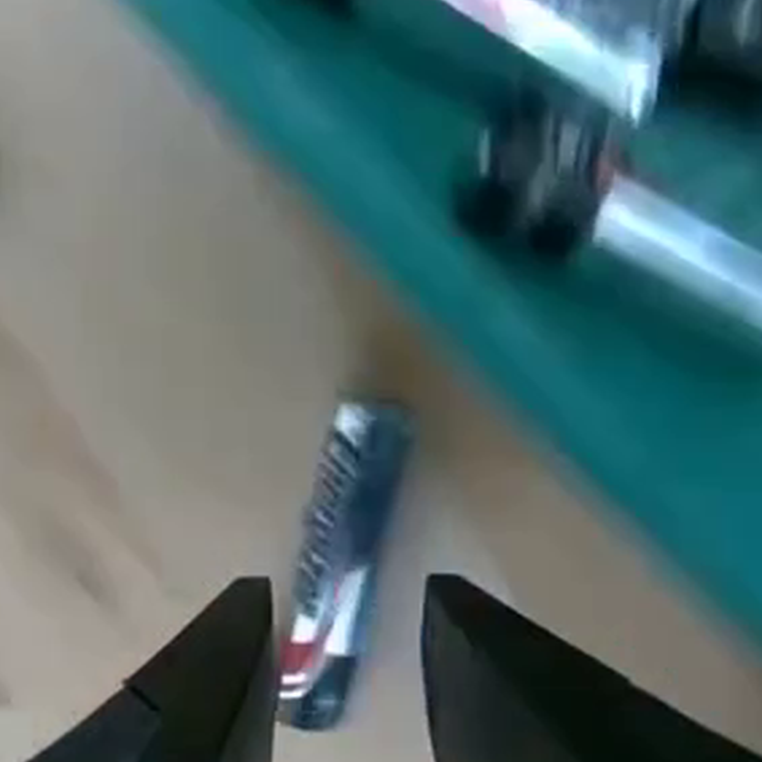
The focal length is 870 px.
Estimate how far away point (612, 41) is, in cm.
10.2
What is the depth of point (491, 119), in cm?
10.5
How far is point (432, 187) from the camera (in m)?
0.11
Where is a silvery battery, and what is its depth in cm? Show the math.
Location: (345, 518)
Edge pixels: (301, 555), (374, 572)
Apparent span = sqrt((374 - 301)^2 + (572 - 555)^2) = 75 px
Actual span: about 1.1 cm
Distance = focal length * actual span / apparent span = 870 * 1.1 / 75 = 12.8 cm
